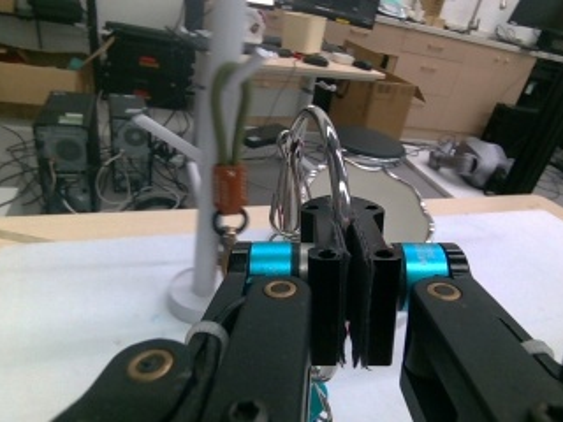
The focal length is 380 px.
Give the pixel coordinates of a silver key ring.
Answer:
[324,146]

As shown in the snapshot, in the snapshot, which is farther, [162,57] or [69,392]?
[162,57]

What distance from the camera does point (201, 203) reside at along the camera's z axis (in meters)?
0.28

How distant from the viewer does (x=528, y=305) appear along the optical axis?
1.346 feet

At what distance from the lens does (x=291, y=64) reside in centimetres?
146.7

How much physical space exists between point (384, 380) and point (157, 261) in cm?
23.2

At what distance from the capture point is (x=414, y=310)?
7.1cm

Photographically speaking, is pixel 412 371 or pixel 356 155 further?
pixel 356 155

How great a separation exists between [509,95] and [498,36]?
56.9cm

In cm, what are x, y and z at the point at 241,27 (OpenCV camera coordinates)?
(-2.4, -11.1, 23.2)

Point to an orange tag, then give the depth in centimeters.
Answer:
(229, 189), 26.4 centimeters

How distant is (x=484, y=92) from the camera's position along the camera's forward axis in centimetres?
306.7

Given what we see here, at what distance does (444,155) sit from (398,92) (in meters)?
0.56

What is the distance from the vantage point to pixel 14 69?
1980 millimetres

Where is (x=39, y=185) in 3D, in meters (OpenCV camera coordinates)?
(-0.858, -0.091, 1.396)

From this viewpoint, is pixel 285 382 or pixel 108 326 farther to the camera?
pixel 108 326

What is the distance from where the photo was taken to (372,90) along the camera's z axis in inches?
86.54

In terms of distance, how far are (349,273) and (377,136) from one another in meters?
1.50

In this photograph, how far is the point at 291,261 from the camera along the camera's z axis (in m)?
0.08

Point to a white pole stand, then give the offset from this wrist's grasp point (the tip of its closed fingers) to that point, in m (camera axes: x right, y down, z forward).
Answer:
(206, 222), offset (-0.071, 0.001, 0.177)
